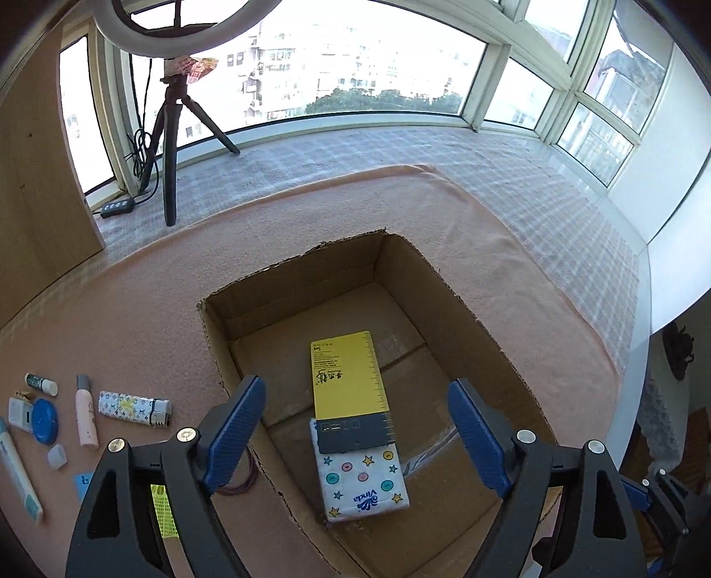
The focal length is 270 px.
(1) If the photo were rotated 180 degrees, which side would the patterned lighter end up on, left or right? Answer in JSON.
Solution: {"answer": "right"}
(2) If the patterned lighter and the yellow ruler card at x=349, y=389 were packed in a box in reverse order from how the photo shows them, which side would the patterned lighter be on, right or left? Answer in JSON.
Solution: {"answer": "right"}
